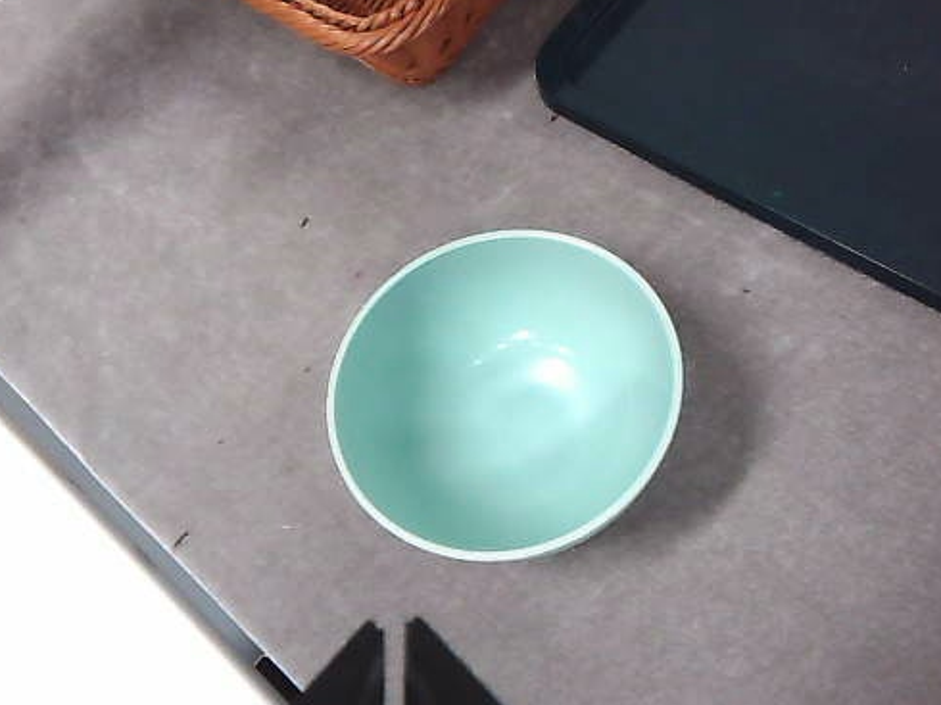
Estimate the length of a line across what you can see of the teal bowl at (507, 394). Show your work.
Actual span ≈ 11.4 cm
Edge pixels: (327, 395), (682, 395)
Apparent span = 682 - 327 = 355 px
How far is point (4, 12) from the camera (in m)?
0.533
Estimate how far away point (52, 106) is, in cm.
48.9
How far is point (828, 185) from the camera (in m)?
0.330
